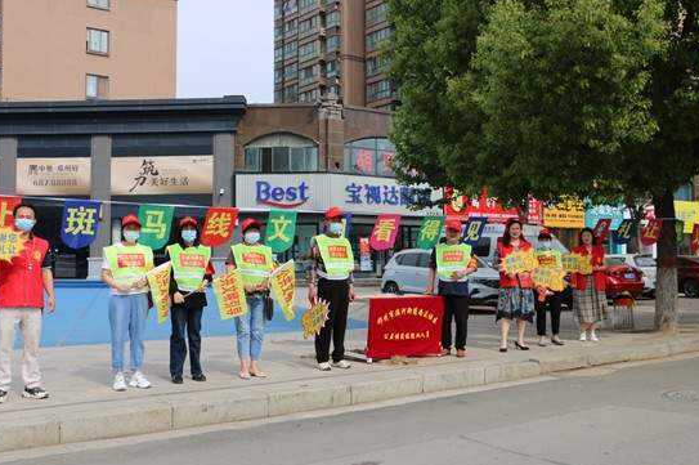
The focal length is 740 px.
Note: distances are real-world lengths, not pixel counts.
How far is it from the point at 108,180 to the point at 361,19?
4725 centimetres

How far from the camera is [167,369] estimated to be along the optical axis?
9412 mm

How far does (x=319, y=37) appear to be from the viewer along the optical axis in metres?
78.9

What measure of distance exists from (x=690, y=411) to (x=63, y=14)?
141 ft

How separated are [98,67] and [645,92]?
37905 mm

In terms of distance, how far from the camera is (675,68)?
12.2 m

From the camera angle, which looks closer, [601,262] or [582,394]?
[582,394]

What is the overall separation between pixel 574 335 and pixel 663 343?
5.97 ft

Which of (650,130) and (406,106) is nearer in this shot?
(650,130)

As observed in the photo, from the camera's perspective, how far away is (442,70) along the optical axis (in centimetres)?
1468

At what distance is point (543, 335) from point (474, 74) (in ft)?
15.7

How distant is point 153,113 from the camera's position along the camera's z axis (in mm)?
34414

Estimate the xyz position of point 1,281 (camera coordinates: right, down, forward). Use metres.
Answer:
(-3.45, 0.49, 7.34)

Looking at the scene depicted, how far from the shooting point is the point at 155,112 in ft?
113

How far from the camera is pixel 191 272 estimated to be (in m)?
8.36

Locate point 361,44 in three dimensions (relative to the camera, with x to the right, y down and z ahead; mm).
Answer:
(1192, -19331, 75898)

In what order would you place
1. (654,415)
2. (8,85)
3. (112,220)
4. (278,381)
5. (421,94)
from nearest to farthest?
(654,415) → (278,381) → (421,94) → (112,220) → (8,85)

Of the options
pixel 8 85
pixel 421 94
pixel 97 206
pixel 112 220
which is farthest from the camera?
pixel 8 85

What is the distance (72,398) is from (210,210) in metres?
4.22

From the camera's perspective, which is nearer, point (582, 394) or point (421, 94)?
point (582, 394)

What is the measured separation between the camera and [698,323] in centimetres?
1555

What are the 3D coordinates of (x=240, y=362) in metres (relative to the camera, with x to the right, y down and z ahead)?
(-1.42, 1.69, 9.62)

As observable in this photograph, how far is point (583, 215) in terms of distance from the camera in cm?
4060
